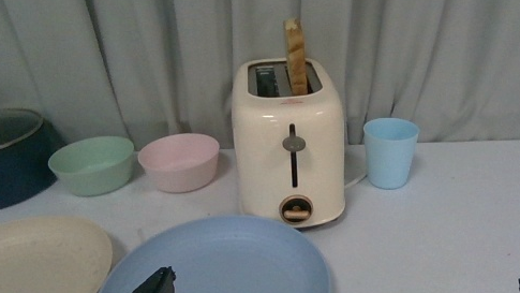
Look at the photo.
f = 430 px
### Which is the more distant of the dark pot and the toaster?
the dark pot

### Of the pink bowl and the blue plate at (251,283), which sits deeper in the scene?
the pink bowl

### In the real world, how wide is the toaster?
13 cm

### Distance of the beige plate at (30,275) from the lens?
47 cm

